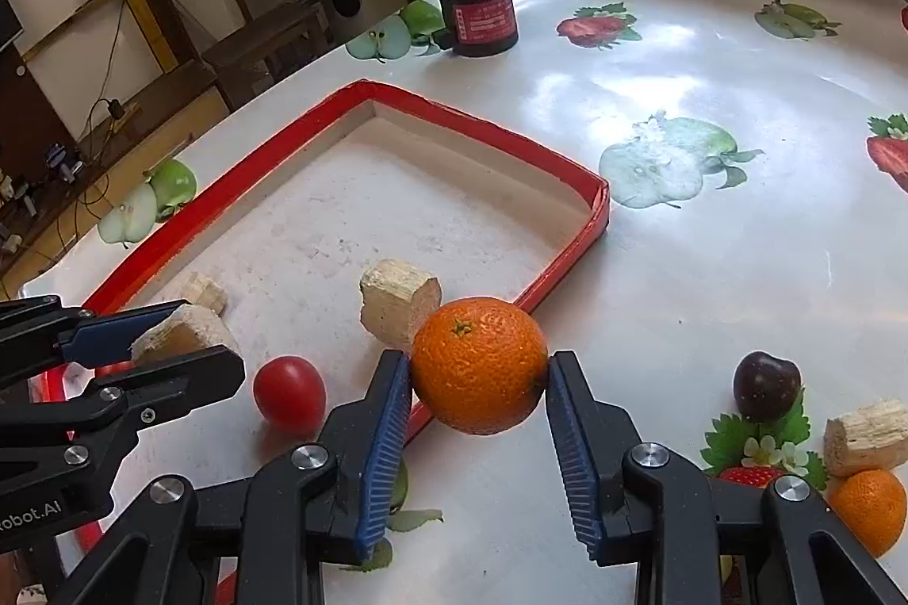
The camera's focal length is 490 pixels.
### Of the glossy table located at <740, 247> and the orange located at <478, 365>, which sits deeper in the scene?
Between the glossy table located at <740, 247> and the orange located at <478, 365>, the object deeper in the scene is the glossy table.

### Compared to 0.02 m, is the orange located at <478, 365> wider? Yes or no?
yes

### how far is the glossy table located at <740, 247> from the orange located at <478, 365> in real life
The actual distance between the orange located at <478, 365> and the glossy table located at <740, 247> is close to 6.7 in.

